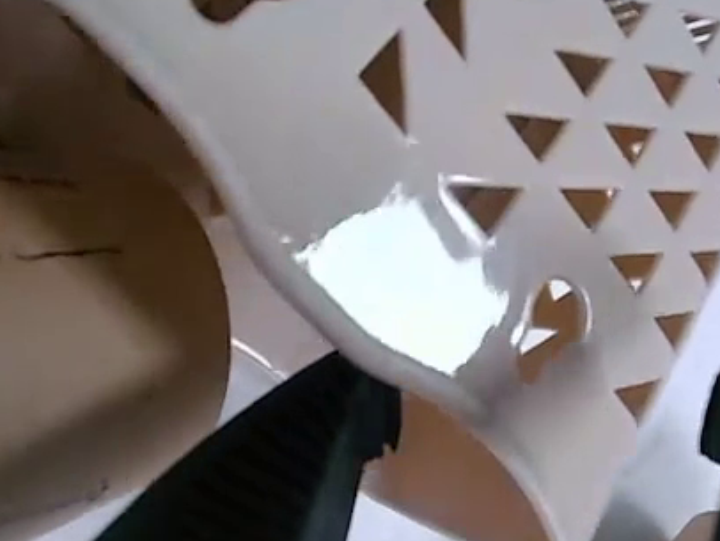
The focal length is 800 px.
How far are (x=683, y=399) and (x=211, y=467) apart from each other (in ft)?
0.62

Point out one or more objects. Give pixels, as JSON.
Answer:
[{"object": "paper cup", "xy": [13, 344]}]

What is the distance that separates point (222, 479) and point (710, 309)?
0.671ft

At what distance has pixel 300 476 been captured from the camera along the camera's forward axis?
101 millimetres

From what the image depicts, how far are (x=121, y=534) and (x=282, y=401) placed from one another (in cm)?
3.1

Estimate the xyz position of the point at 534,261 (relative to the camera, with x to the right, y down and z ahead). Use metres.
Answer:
(0.025, -0.001, 0.112)

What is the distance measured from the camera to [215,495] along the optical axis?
3.81 inches

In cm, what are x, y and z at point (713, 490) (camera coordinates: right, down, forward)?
(11.3, 7.0, 25.2)

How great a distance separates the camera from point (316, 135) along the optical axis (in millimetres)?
91

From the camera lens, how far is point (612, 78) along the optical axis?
119 millimetres

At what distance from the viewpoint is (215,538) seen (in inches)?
3.56

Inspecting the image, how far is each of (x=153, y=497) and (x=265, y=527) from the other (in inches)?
0.55

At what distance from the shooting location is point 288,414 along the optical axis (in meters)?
0.11

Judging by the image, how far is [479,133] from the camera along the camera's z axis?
0.343 ft

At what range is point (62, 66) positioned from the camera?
0.529ft

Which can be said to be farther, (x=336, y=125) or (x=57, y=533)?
(x=57, y=533)
